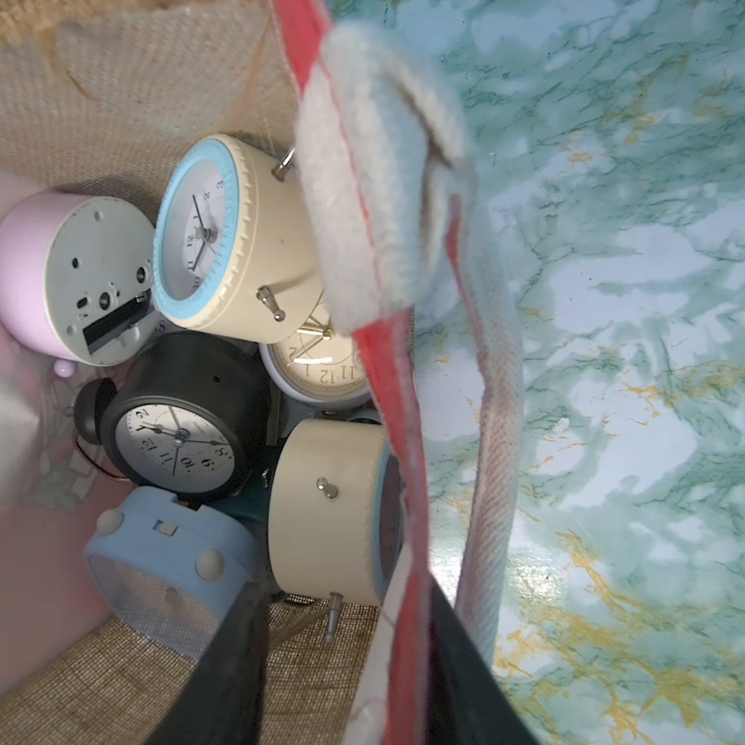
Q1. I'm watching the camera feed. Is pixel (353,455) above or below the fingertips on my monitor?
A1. Above.

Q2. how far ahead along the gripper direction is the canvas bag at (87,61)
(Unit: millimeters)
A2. 76 millimeters.

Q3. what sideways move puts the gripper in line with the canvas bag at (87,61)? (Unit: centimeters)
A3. 6.5 centimeters to the left.

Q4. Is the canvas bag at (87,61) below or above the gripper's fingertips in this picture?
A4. Above.

